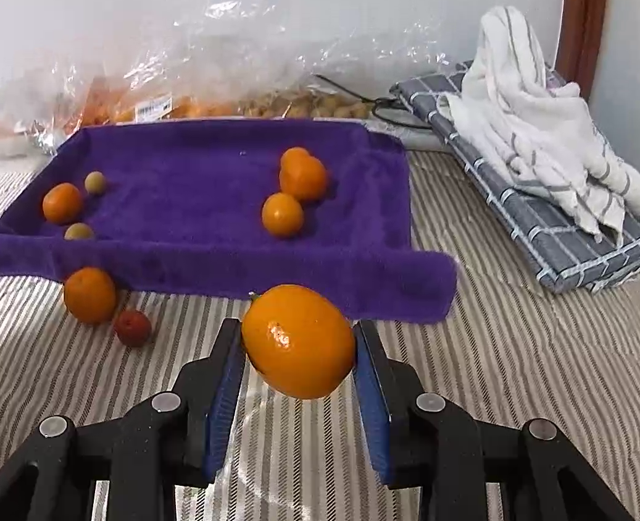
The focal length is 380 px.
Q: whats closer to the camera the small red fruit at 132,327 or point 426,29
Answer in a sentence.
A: Pretty sure it's the small red fruit at 132,327.
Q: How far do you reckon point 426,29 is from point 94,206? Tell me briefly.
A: Around 0.417 meters, point to point.
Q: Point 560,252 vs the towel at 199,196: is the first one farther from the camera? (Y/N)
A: N
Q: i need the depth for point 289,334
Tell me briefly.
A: About 0.103 meters.
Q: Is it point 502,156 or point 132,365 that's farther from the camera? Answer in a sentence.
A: Point 502,156 sits farther back.
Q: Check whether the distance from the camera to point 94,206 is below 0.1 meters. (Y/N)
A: N
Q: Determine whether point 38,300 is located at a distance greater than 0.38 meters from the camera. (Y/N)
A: N
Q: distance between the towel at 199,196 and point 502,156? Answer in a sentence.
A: I get 0.280 meters.
